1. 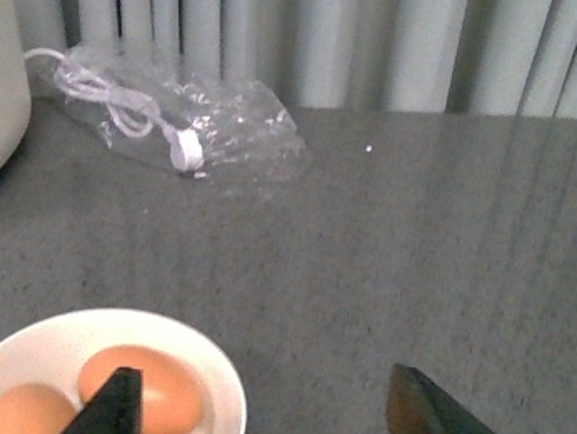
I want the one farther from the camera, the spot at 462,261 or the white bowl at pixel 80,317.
spot at 462,261
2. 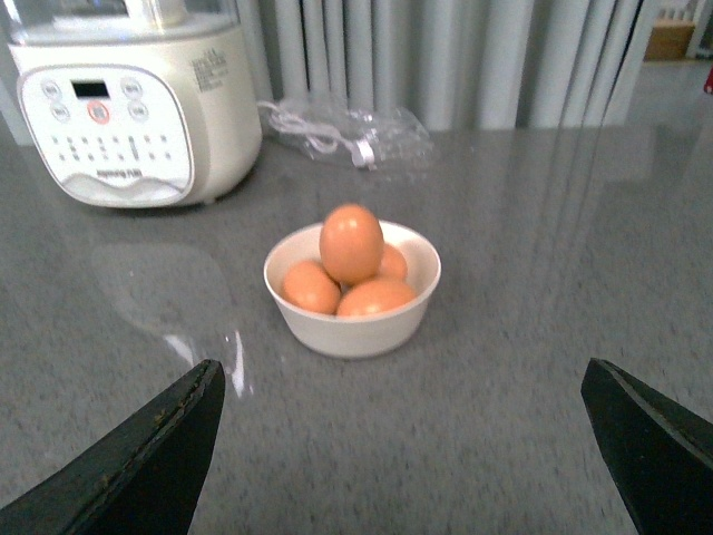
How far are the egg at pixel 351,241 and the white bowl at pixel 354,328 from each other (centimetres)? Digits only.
5.4
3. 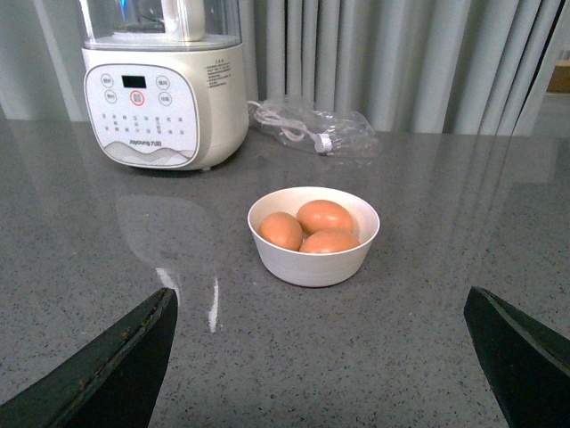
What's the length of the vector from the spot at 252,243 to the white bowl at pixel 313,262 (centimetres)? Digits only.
10.6
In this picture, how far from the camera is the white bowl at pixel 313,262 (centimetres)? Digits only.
28.0
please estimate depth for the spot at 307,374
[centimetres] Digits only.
23.8
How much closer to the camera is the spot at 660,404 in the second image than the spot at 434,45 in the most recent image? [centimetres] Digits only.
55.7
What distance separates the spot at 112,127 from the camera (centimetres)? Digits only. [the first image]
55.9
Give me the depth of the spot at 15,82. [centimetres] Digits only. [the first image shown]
47.4
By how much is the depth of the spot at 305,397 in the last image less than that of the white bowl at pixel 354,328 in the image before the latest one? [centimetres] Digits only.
3.8
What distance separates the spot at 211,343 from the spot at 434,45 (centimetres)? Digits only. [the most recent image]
64.5
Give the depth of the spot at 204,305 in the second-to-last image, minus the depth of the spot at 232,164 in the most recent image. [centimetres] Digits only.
-21.1
